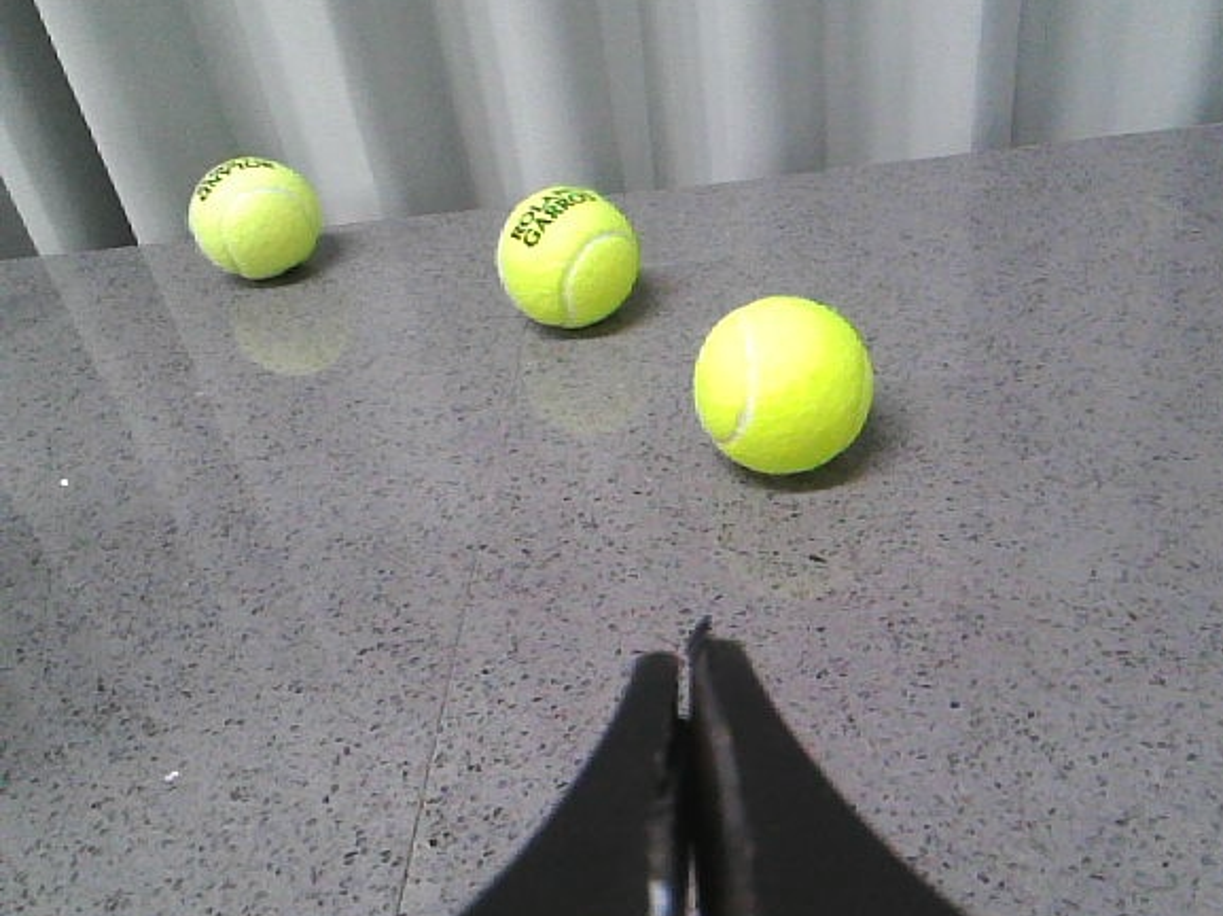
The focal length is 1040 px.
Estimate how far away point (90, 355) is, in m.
0.547
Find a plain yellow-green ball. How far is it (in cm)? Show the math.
Position in the image: (785, 367)
Opposite edges: (694, 384), (872, 384)
Apparent size = 872 - 694 = 178 px
Actual size ~ 6.5 cm
Depth = focal length * actual size / apparent size = 1040 * 6.5 / 178 = 38.0 cm
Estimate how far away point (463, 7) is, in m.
0.617
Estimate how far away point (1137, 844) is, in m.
0.264
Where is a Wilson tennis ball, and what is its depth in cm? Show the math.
Position in the image: (251, 208)
Opposite edges: (198, 245), (310, 189)
Apparent size = sqrt((310 - 198)**2 + (245 - 189)**2) = 125 px
Actual size ~ 6.7 cm
Depth = focal length * actual size / apparent size = 1040 * 6.7 / 125 = 55.7 cm
